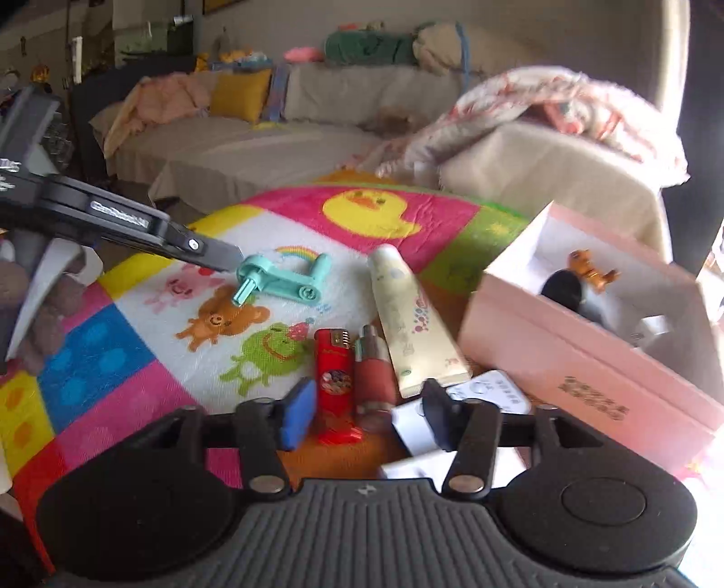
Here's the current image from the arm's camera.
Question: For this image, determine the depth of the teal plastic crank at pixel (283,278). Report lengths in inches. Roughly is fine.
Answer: ~10 inches

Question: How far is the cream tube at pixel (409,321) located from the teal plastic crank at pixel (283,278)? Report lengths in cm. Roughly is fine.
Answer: ~10 centimeters

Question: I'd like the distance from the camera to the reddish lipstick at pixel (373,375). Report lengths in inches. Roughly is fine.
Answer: ~7 inches

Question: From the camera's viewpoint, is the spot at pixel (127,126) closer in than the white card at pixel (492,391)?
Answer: No

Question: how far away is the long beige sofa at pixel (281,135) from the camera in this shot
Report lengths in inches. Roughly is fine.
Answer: ~36 inches

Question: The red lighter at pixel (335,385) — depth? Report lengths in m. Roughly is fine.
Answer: ~0.18 meters

